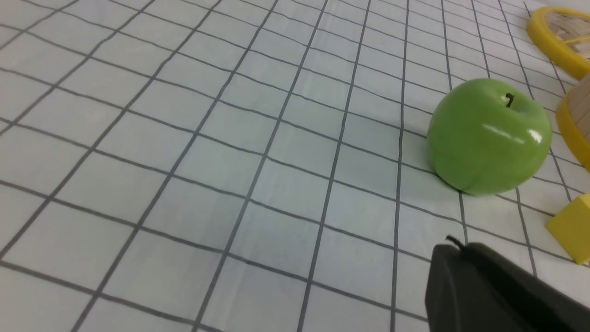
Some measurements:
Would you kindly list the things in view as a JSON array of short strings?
["green apple", "white tiled surface with dark grid lines", "yellow and tan object at the right edge", "yellow block-like object at the right edge", "dark gripper"]

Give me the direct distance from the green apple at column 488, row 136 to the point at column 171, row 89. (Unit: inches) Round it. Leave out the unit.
8

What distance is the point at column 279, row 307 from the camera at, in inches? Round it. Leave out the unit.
8

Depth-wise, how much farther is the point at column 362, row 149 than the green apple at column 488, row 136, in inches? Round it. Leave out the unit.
2

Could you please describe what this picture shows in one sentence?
A shiny green apple sits on a white tiled surface with dark grid lines, with partly visible yellow and tan objects at the right edge and a dark gripper at the lower right.

